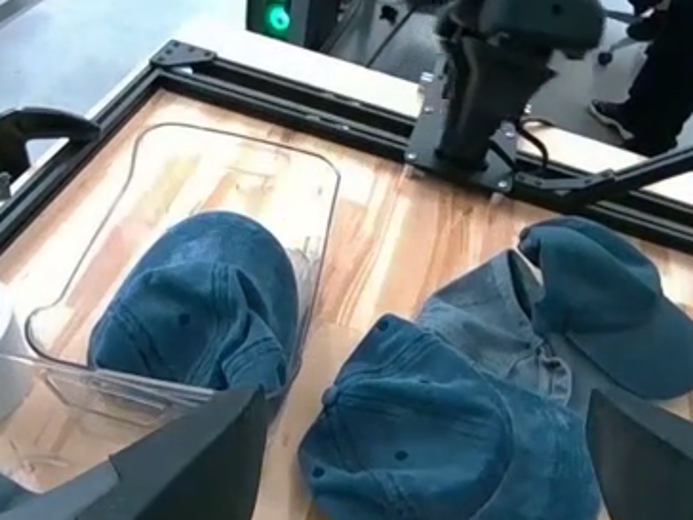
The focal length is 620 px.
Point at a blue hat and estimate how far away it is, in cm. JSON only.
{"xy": [193, 315], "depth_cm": 44.4}
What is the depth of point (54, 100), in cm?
209.9
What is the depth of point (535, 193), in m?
0.738
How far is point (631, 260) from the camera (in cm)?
58.8
